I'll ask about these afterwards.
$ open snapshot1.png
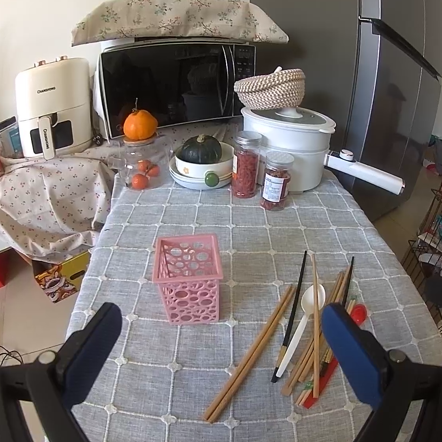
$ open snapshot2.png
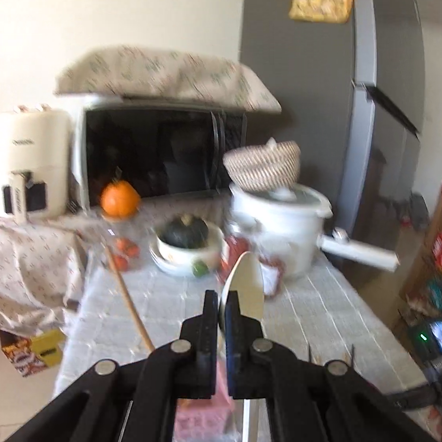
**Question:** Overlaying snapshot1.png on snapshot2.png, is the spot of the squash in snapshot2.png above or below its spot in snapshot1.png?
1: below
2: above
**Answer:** 1

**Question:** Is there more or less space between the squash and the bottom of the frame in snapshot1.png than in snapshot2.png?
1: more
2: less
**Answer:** 1

